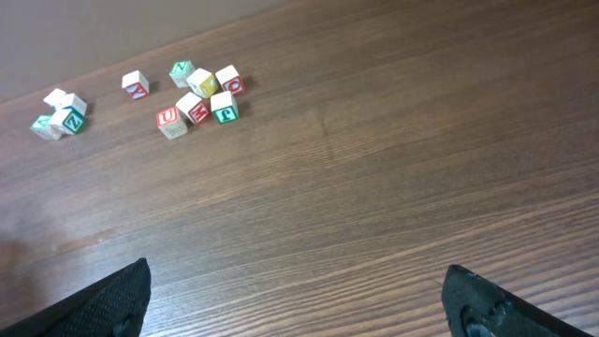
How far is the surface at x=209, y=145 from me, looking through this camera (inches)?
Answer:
About 16.7 in.
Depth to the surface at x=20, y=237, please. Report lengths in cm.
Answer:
Estimated at 40.4 cm.
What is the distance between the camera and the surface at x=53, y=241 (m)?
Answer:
Approximately 0.389 m.
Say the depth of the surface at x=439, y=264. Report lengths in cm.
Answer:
Approximately 28.6 cm.
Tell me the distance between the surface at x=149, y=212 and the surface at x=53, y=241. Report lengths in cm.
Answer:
Estimated: 13.4 cm.
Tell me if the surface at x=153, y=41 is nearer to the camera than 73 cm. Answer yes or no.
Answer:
Yes.
